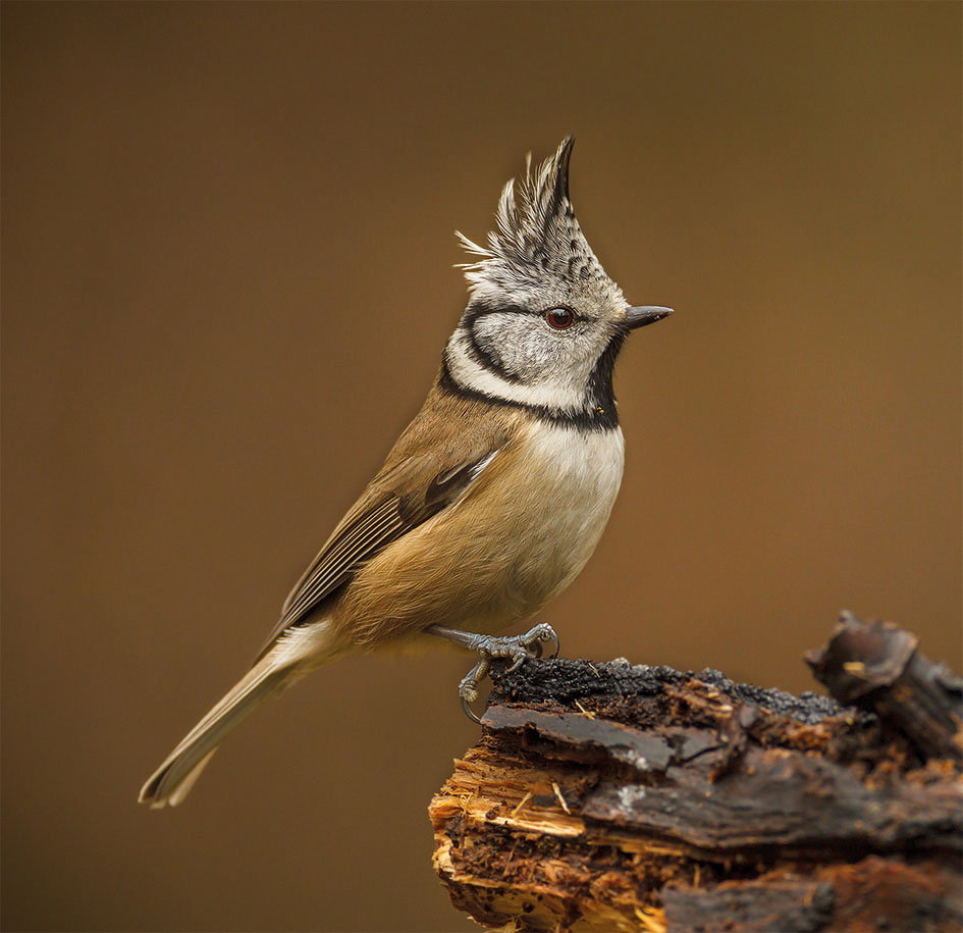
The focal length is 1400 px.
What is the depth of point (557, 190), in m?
0.216
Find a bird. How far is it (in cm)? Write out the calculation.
Pixel: (470, 477)
Edges: (174, 804), (572, 141)
Size in the image = sqrt((572 - 174)**2 + (804 - 141)**2) = 773 px
Actual size ~ 11.9 cm
Distance from the camera = focal length * actual size / size in the image = 1400 * 11.9 / 773 = 21.6 cm
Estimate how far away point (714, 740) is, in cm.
16.2
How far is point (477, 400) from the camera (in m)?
0.219
